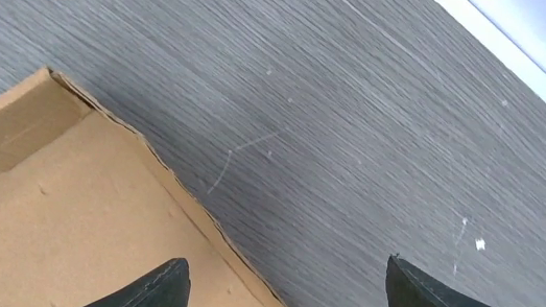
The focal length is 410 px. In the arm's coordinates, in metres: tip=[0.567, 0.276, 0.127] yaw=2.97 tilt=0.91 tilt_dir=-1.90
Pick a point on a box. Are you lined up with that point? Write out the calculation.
Box: pixel (69, 194)
Spot straight below the gripper: (253, 246)
Gap right in the image ≈ -0.106 m
Gap up in the image ≈ 0.031 m
Image right, in the arm's axes = (cos(yaw), sin(yaw)) = (cos(2.97), sin(2.97)) = (-0.985, 0.171)
Image up, in the arm's axes = (-sin(yaw), cos(yaw)) = (-0.171, -0.985)
Move = gap right × image right + gap up × image up = -0.106 × (-0.985, 0.171) + 0.031 × (-0.171, -0.985) = (0.099, -0.049) m
Goal = tip + move = (0.567, 0.276) + (0.099, -0.049) = (0.666, 0.227) m
Distance to move = √(0.099² + (-0.049)²) = 0.110 m
Lined up (within 0.02 m)? 0.110 ≥ 0.02, so no
